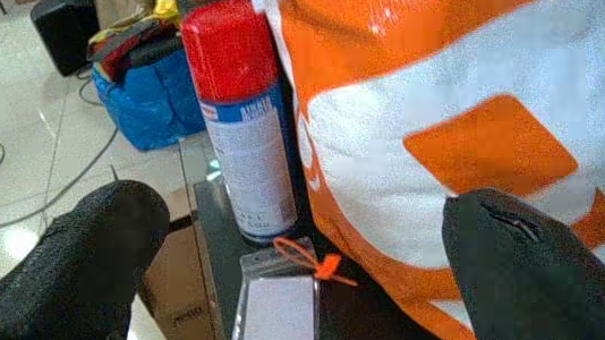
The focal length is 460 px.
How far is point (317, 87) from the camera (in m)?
0.23
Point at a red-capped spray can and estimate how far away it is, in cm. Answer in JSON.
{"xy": [228, 44], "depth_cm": 28.1}
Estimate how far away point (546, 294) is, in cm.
6.6
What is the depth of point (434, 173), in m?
0.21
